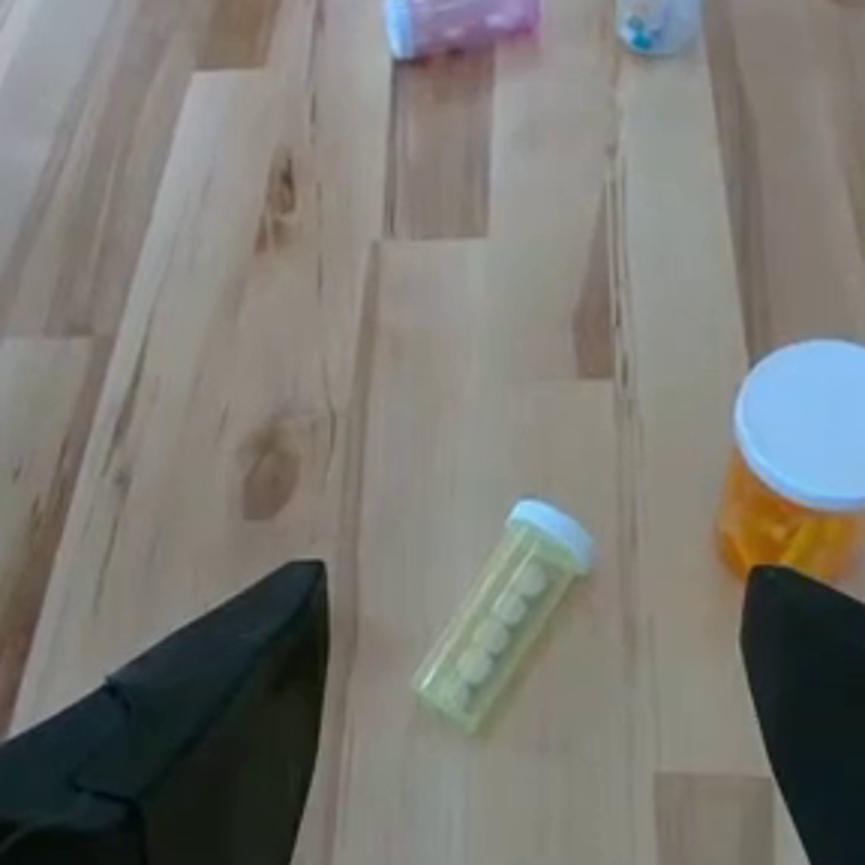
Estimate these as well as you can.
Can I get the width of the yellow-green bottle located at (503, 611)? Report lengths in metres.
0.023m

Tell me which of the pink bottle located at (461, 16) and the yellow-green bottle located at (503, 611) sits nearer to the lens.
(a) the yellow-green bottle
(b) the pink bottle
(a)

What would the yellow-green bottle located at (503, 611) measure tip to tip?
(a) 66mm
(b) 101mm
(a)

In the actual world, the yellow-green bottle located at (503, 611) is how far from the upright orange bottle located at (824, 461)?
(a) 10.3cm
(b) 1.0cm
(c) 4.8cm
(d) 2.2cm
(a)

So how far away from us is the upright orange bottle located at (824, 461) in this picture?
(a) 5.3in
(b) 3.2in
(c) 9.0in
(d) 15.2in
(c)

